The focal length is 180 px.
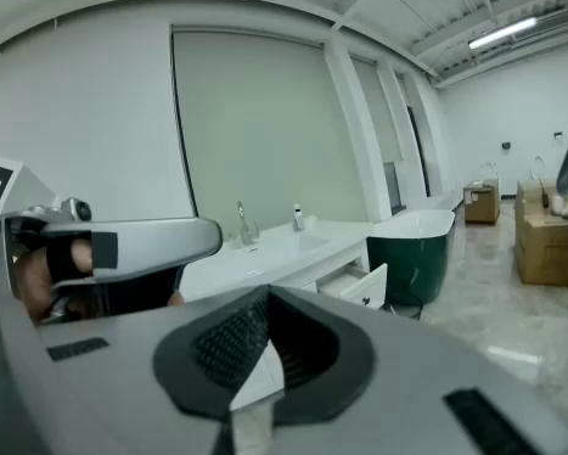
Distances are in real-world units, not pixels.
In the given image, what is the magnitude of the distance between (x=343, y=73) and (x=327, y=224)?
147.0 centimetres

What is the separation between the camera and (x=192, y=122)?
3.201ft

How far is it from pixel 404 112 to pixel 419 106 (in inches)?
28.99

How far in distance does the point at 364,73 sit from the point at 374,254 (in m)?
2.104

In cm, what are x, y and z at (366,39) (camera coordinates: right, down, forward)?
(103.0, -220.3, 143.0)

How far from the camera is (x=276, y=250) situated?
946mm

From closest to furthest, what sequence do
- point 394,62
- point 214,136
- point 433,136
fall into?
point 214,136, point 394,62, point 433,136

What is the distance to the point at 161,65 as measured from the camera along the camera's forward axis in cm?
72.6

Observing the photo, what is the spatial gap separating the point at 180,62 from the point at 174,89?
0.245 meters

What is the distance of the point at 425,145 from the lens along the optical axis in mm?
2187

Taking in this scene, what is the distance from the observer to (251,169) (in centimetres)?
117.8

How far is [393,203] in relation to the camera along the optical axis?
2.102m

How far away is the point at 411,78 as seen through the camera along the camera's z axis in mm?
1907

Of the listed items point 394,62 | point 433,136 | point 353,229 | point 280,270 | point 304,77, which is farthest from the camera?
point 433,136

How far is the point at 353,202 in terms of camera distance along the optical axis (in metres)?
1.615

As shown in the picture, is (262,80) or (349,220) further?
(349,220)

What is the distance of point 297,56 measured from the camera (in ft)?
4.114

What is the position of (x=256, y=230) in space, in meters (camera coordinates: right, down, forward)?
(-0.185, 0.022, 1.219)

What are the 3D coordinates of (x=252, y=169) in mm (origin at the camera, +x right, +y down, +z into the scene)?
(-213, -385, 1181)

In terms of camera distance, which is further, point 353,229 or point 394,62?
point 394,62

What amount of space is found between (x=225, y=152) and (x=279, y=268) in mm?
865

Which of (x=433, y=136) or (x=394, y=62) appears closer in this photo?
(x=394, y=62)

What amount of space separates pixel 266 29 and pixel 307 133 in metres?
1.046
